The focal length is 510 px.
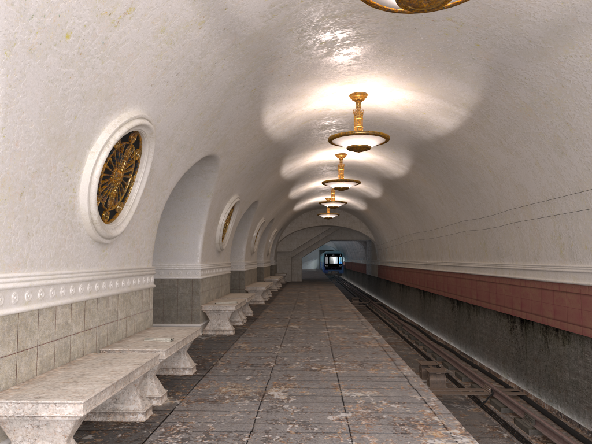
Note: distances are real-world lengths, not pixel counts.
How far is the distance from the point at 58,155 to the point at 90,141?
43cm

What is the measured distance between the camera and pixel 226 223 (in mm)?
10654

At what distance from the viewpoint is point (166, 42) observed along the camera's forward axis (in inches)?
167

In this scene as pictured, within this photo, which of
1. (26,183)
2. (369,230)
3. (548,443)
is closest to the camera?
(26,183)

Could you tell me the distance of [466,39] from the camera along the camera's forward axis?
19.4 ft

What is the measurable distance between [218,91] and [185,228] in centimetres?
361

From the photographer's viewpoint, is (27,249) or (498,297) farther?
(498,297)

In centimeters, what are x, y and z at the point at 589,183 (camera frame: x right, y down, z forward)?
(363, -47, 633)

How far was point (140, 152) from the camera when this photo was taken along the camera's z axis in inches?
197

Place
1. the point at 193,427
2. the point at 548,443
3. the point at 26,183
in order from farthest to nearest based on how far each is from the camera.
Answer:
the point at 548,443 → the point at 193,427 → the point at 26,183

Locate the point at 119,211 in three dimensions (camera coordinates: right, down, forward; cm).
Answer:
(-170, -10, 496)

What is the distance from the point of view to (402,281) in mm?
20569

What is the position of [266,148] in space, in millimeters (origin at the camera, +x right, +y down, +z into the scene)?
(-562, -1408, 9868)

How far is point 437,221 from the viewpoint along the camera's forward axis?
13.8 meters

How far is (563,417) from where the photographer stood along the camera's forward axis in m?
7.49

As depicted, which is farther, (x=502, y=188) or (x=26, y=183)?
(x=502, y=188)

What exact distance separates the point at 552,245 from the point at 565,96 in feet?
8.96

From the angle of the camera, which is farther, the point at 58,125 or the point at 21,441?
the point at 58,125

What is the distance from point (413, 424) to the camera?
4115 mm

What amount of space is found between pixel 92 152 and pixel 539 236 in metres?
6.82

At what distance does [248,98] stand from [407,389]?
13.5 ft

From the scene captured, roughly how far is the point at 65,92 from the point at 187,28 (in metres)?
1.33

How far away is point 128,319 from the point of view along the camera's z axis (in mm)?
5415
